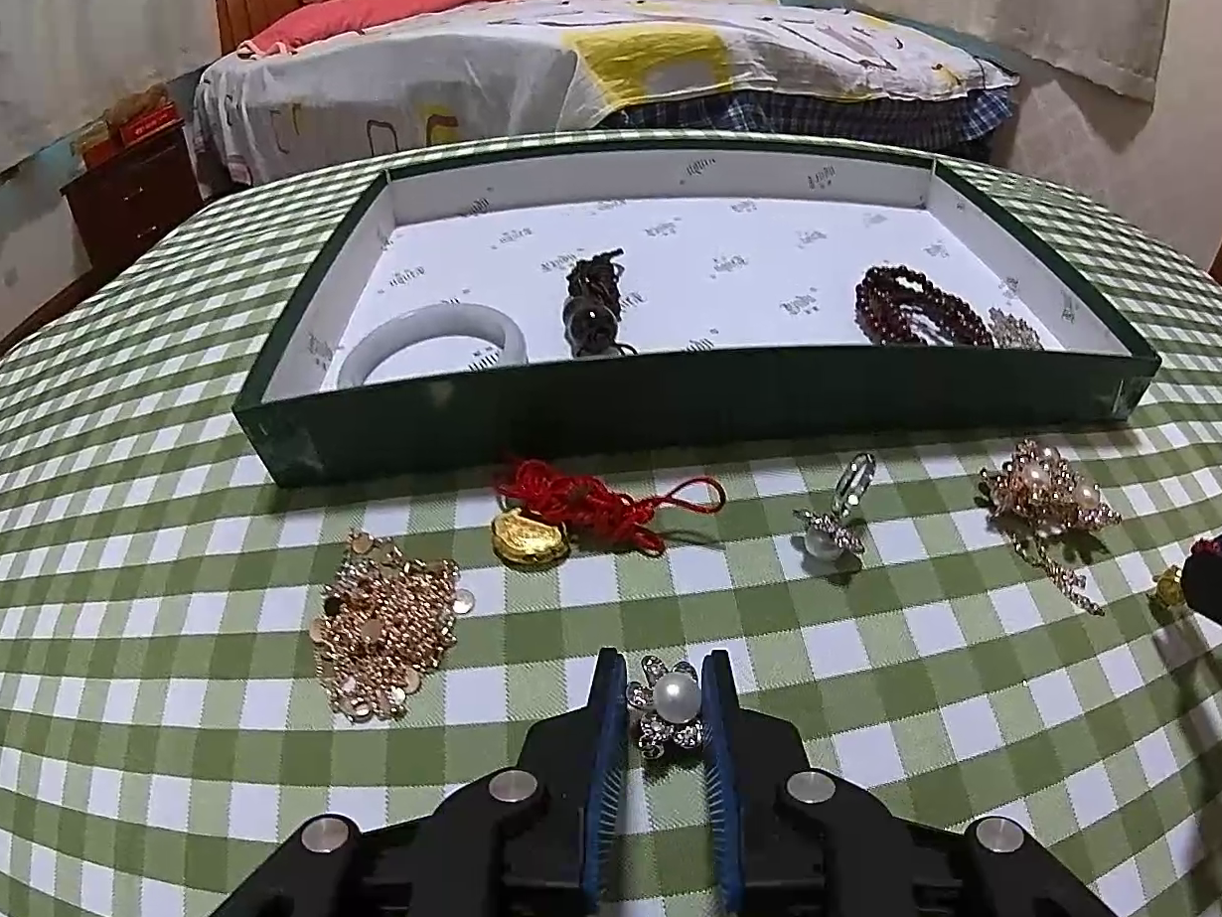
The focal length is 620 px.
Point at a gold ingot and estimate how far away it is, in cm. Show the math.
Position in the image: (529, 543)
Edges: (492, 539), (567, 539)
Size in pixels = 567 − 492 = 75 px
Real size ≈ 2.0 cm
Depth = focal length × real size ÷ size in pixels = 620 × 2.0 ÷ 75 = 16.5 cm
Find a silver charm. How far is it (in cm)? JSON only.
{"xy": [667, 704], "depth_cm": 12.4}
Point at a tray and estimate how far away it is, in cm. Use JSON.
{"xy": [750, 242], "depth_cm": 28.0}
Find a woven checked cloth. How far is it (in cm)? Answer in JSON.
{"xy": [187, 709], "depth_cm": 12.3}
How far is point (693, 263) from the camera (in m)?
0.264
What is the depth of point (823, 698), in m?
0.137
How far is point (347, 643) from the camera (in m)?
0.138
